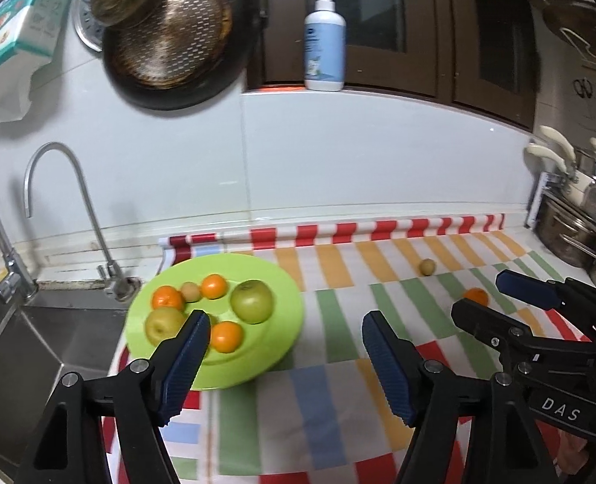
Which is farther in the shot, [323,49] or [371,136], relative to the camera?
[371,136]

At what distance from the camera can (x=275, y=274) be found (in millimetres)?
354

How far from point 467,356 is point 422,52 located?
52.0 centimetres

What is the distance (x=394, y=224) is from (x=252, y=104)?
310 mm

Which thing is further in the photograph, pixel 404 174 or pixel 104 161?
pixel 404 174

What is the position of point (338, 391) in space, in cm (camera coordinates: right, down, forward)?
(4.2, 14.6, 22.7)

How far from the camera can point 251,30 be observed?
0.27 metres

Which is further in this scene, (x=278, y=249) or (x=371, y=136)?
(x=278, y=249)

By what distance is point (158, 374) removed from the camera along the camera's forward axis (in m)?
0.07

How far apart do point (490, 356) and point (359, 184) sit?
33.5 centimetres

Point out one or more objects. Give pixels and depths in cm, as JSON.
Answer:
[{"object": "table", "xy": [332, 438], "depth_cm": 18.3}, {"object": "curved faucet", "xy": [89, 205], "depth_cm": 27.0}, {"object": "green apple", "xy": [251, 301], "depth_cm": 27.7}, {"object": "green plate", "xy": [285, 331], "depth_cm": 27.5}, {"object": "dark pan", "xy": [174, 42], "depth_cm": 22.8}, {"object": "soap bottle", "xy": [325, 42], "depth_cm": 30.2}]

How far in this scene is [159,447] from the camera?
42 mm

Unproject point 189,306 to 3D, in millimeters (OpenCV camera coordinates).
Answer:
(-142, 85, 315)

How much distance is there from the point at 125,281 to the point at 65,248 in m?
0.20

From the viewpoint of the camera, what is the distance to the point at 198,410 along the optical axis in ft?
0.66

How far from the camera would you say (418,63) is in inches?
15.07

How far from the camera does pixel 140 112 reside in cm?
30.5

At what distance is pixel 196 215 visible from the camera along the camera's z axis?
1.354 ft
